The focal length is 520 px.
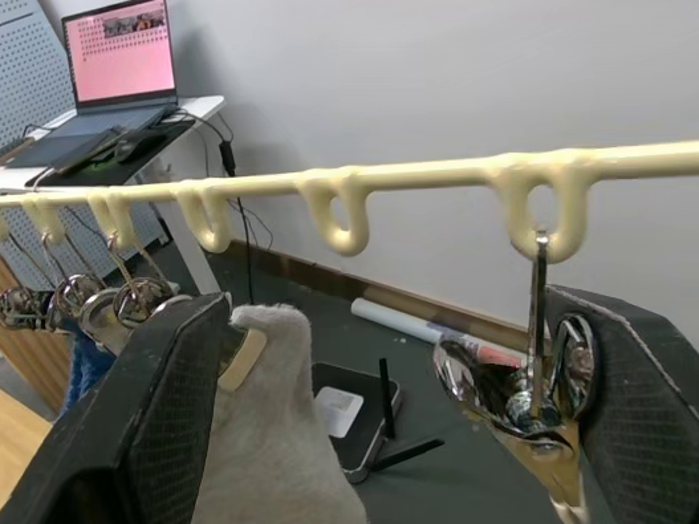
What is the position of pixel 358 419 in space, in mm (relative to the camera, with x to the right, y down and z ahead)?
(20, 344, 1142)

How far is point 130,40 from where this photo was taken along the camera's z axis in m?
1.098

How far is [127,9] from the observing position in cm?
108.3

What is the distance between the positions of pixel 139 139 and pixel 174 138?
63 millimetres

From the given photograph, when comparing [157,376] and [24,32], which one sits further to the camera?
[24,32]

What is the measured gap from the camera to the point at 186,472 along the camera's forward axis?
77mm

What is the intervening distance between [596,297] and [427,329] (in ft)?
4.065

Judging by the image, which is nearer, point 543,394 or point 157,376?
point 157,376

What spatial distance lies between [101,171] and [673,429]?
0.984 m

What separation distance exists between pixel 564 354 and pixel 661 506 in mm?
29

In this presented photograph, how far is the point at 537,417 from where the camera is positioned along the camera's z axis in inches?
3.83

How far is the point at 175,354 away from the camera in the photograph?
75 mm

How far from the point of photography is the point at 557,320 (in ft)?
0.311

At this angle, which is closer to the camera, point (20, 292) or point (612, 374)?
point (612, 374)

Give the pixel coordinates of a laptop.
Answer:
(122, 61)

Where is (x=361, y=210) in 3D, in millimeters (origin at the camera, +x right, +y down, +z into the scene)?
(2, -10, 105)

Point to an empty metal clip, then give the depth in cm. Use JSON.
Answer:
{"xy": [533, 392], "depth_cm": 9.8}

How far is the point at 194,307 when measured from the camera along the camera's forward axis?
0.314ft

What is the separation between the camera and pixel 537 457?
3.92 inches
